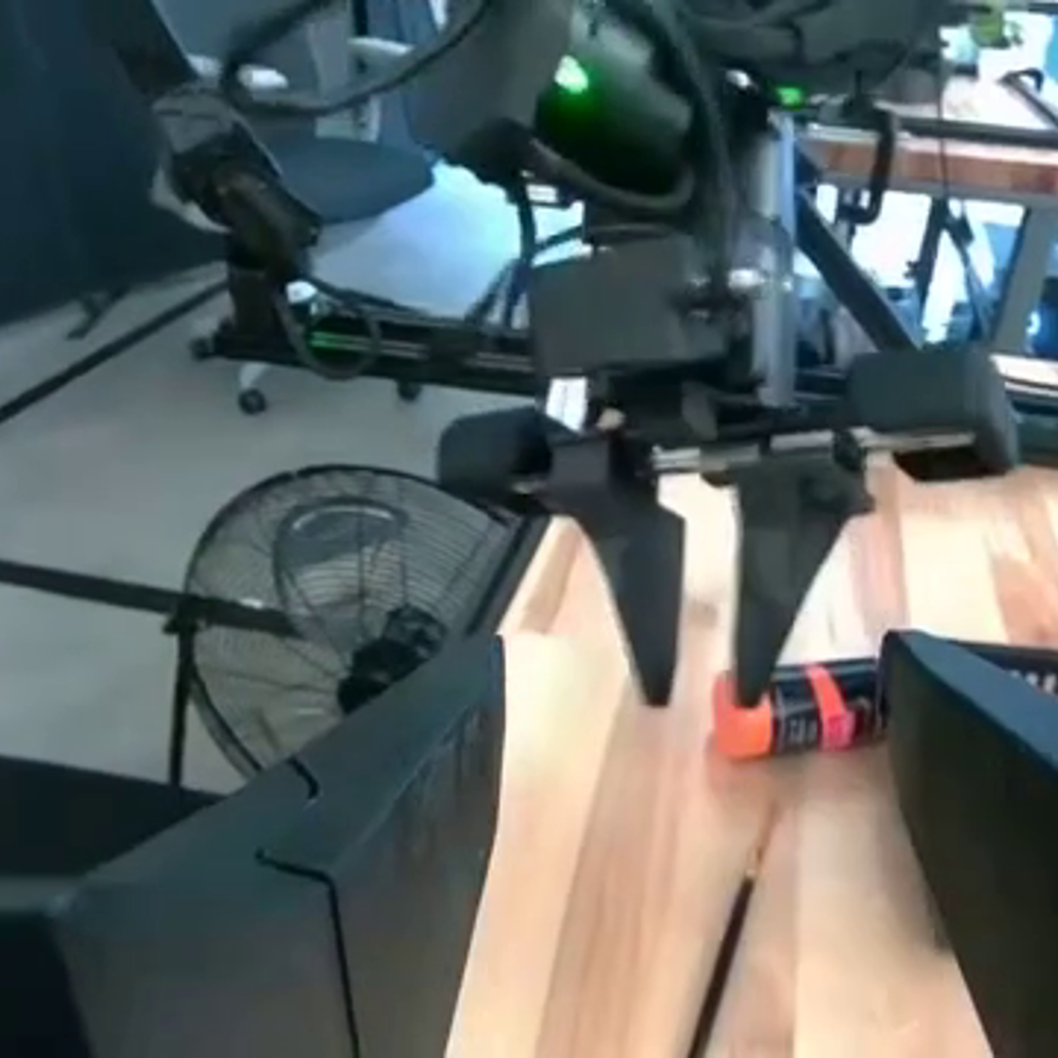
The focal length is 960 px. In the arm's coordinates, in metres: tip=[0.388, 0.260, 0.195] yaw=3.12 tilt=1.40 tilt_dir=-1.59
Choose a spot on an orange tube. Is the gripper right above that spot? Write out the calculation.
Orange tube: at (800, 709)
Spot straight below the gripper: below the image
Error right in the image ≈ 0.054 m
Error up in the image ≈ 0.191 m
Image right, in the arm's axes = (cos(yaw), sin(yaw)) = (cos(3.12), sin(3.12)) = (-1.000, 0.022)
Image up, in the arm's axes = (-sin(yaw), cos(yaw)) = (-0.022, -1.000)
Move = error right · image right + error up · image up = 0.054 · (-1.000, 0.022) + 0.191 · (-0.022, -1.000) = (-0.058, -0.190) m
Goal = tip + move = (0.388, 0.260) + (-0.058, -0.190) = (0.330, 0.070) m
Length of the move = √((-0.058)² + (-0.190)²) = 0.199 m
Lined up (within 0.02 m)? 0.199 ≥ 0.02, so no
